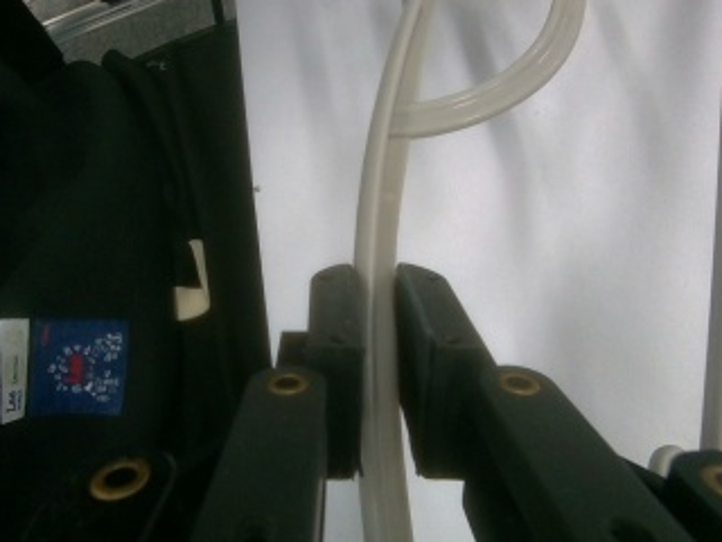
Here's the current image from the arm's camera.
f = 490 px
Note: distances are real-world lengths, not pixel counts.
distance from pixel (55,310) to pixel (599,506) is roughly 25 centimeters
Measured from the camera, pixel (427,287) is 9 centimeters away.
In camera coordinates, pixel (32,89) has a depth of 31 centimeters.
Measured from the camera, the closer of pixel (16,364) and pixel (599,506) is pixel (599,506).
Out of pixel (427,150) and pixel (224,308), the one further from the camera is pixel (224,308).
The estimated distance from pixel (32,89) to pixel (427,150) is 27 centimeters.
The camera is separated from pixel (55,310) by 23 centimeters.
